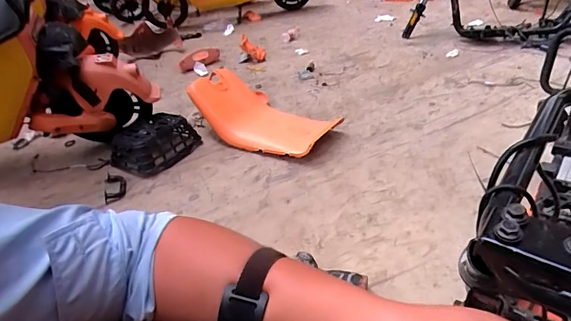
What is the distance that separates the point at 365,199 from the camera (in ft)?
4.295

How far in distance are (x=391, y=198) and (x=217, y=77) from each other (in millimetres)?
947

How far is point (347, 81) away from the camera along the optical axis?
225.7 centimetres

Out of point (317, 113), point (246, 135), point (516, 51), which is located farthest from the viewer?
point (516, 51)

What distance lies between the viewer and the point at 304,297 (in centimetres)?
30.2

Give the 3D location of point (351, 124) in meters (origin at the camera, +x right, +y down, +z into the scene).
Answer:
(0.300, -0.165, 1.768)

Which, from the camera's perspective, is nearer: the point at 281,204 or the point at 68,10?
the point at 281,204

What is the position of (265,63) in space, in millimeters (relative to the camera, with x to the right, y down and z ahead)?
(-128, -610, 2432)

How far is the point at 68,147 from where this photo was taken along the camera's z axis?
1.818 meters

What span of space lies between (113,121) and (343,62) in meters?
1.484

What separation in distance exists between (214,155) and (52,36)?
720 mm

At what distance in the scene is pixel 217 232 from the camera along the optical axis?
35.8 cm

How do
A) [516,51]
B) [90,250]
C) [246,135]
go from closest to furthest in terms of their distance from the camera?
[90,250]
[246,135]
[516,51]

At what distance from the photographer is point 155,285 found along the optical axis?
334 mm

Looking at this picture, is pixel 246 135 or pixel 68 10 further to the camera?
pixel 68 10

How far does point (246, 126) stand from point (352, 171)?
56.4cm

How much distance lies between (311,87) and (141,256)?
1.960m

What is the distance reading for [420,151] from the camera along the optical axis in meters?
1.549

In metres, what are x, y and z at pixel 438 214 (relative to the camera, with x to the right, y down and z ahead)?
(0.475, 0.169, 1.200)

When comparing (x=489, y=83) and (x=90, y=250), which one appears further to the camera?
(x=489, y=83)

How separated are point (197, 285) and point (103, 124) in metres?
1.471

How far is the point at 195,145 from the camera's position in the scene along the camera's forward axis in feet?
5.461

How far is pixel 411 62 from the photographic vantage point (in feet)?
7.618
